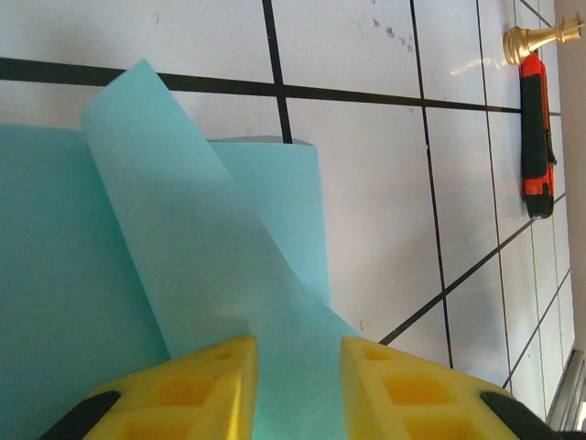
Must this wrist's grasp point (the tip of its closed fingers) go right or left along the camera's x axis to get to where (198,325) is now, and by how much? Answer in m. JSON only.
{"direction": "left", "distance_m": 0.023}

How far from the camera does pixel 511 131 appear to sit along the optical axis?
296 mm

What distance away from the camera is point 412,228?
171mm

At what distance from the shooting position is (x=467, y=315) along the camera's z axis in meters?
0.22

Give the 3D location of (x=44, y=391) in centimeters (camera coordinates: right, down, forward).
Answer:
(-4.7, 3.2, 6.8)

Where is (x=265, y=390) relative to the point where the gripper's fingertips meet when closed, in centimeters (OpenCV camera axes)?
(-0.8, 1.0, 0.2)

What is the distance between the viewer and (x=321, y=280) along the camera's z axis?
4.84 inches

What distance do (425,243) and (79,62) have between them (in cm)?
15.9

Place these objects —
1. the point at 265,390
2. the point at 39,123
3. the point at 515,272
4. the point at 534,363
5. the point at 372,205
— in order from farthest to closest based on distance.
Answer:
the point at 534,363, the point at 515,272, the point at 372,205, the point at 265,390, the point at 39,123

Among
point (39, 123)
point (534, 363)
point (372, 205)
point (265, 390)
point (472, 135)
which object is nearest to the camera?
point (39, 123)

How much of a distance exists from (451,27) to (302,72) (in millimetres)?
145

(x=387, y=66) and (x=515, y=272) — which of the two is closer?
(x=387, y=66)

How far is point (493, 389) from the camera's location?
0.216ft

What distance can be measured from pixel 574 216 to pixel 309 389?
55.0 cm

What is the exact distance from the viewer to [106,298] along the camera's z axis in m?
0.08

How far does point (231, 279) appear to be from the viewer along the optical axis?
0.286 ft

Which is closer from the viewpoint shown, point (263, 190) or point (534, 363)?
point (263, 190)

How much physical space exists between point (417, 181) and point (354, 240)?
0.06 metres

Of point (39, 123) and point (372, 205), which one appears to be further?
point (372, 205)

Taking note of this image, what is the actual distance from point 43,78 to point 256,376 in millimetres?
82

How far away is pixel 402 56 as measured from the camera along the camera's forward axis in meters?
0.17

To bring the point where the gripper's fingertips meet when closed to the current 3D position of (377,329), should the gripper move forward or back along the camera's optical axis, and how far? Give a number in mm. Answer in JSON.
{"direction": "forward", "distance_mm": 54}

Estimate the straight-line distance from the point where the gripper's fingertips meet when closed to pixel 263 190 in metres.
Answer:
0.05

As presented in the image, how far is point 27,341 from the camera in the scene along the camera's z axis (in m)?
0.07

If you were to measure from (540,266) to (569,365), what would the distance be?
0.710 feet

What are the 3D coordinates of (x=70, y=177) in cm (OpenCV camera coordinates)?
(-4.4, -0.9, 7.1)

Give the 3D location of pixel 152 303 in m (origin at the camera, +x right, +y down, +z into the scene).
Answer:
(-0.031, 0.018, 0.080)
